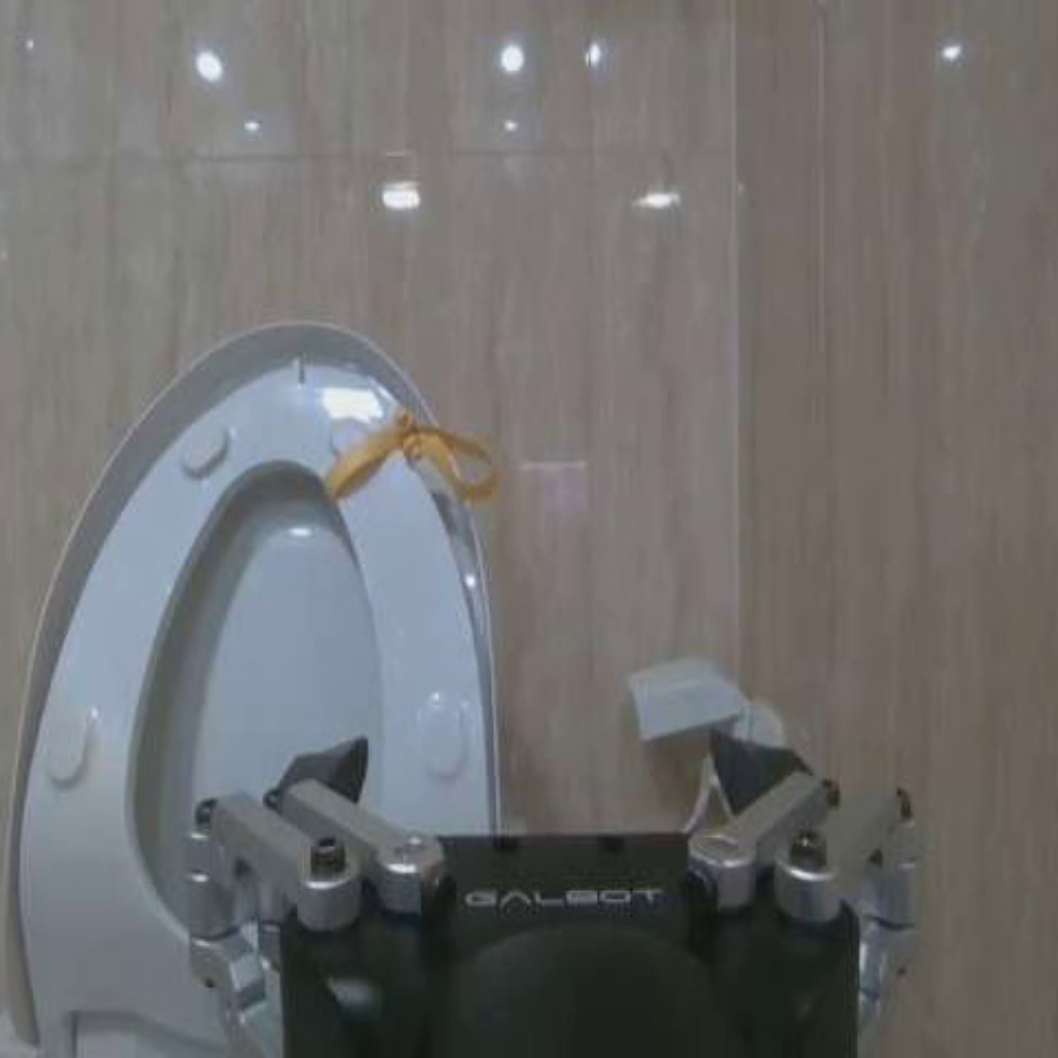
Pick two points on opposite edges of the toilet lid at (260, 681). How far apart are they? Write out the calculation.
Physical size ≈ 38.4 cm
Edge pixels: (29, 681), (492, 681)
Size in the image = 492 − 29 = 463 px
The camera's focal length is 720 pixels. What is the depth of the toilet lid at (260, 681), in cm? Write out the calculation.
Distance = focal length × physical size ÷ size in the image = 720 × 38.4 ÷ 463 = 59.7 cm
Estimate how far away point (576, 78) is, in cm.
89.8
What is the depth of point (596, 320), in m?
0.894
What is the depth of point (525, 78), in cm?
89.8
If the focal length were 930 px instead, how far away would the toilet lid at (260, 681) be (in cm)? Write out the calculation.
Distance = focal length × physical size ÷ size in the image = 930 × 38.4 ÷ 463 = 77.1 cm
